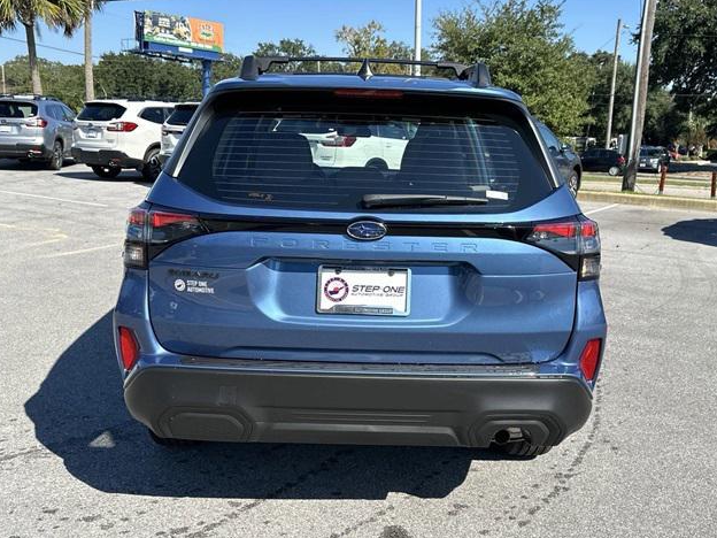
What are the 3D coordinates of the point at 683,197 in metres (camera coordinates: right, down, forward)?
(8.48, -1.88, 17.93)

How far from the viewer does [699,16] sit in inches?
1531

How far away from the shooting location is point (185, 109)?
15.1 m

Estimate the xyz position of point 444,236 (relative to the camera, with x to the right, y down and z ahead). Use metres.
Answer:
(0.32, -0.12, 2.56)

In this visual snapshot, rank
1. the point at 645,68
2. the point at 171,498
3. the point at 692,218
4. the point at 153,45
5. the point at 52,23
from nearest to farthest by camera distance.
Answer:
the point at 171,498 → the point at 692,218 → the point at 645,68 → the point at 52,23 → the point at 153,45

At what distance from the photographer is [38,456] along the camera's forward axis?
3.41 meters

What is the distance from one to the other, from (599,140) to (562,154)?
69.1 metres

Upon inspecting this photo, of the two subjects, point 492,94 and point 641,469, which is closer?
point 492,94

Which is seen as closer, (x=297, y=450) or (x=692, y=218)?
(x=297, y=450)

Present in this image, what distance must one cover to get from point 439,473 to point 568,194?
151 centimetres

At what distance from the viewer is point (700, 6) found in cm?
3879

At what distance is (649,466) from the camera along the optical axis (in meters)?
3.47

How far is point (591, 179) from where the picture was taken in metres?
26.3

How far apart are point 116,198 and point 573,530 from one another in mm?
12371

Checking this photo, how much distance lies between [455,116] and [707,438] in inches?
94.1

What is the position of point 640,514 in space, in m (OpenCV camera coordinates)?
(1.24, 1.08, 3.03)

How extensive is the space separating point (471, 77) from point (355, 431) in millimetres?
1727

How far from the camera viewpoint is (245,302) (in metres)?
2.57

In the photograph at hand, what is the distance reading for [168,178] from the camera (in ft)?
8.97

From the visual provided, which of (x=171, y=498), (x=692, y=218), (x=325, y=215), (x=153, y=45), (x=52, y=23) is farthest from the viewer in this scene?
(x=153, y=45)

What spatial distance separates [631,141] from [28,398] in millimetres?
17734

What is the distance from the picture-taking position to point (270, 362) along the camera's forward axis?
2.58 meters

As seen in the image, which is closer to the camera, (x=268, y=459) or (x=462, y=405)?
(x=462, y=405)
